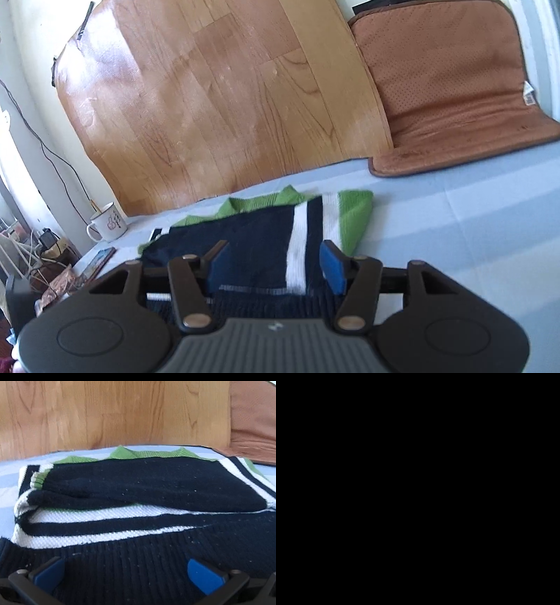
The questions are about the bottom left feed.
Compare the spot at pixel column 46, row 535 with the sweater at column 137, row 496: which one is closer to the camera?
The spot at pixel column 46, row 535 is nearer the lens.
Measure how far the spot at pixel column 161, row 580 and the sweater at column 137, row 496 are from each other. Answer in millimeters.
Straight line: 86 mm.
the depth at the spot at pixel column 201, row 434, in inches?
It's roughly 19 in from the lens.
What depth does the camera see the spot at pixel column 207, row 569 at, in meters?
I'd estimate 0.10 m.
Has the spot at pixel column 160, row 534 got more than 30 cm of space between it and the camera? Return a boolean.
False
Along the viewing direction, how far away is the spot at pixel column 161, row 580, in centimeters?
Roughly 12 cm from the viewpoint.
